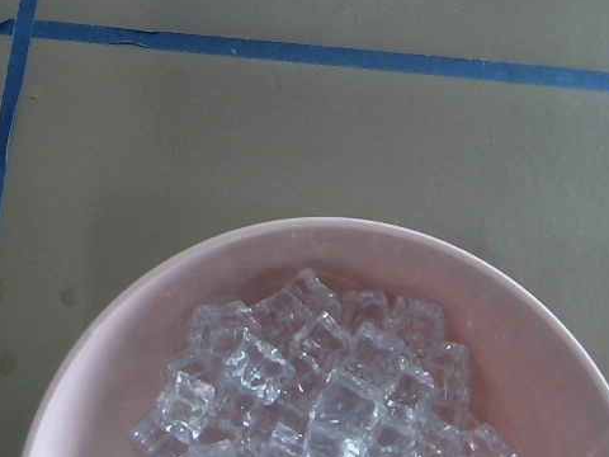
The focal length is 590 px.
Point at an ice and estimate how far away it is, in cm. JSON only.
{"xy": [360, 307], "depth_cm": 25.0}
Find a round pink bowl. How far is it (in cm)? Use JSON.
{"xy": [538, 387], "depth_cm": 21.4}
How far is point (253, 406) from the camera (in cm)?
24.1
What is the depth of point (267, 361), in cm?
24.3
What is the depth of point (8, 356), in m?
0.294
